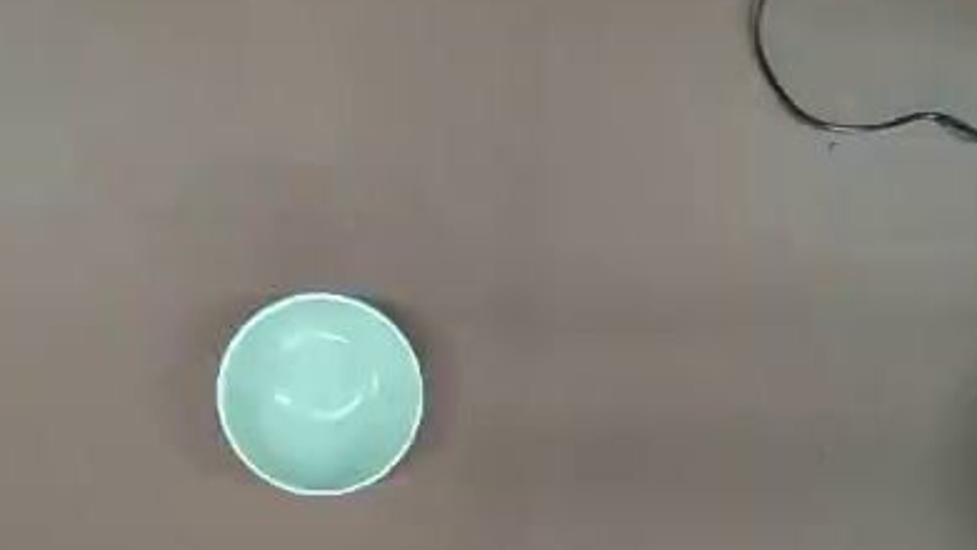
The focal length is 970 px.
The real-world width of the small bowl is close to 123mm.
